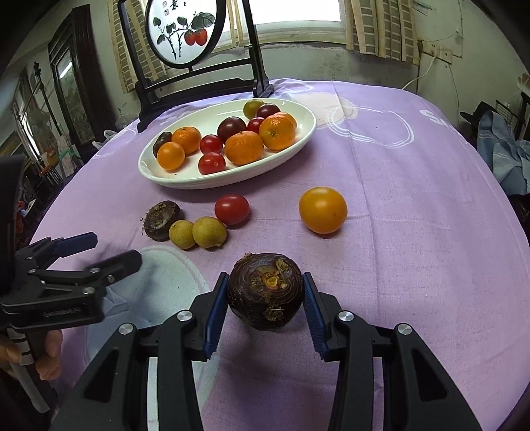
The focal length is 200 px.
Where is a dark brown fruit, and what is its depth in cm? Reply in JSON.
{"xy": [265, 284], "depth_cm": 10.2}
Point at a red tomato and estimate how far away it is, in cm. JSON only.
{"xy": [232, 208], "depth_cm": 17.0}
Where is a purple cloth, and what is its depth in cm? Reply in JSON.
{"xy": [429, 249], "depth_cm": 13.4}
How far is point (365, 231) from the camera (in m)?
0.159
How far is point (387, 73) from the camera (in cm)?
66.1
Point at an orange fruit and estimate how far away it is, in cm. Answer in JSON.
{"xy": [323, 207], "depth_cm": 14.8}
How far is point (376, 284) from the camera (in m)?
0.129
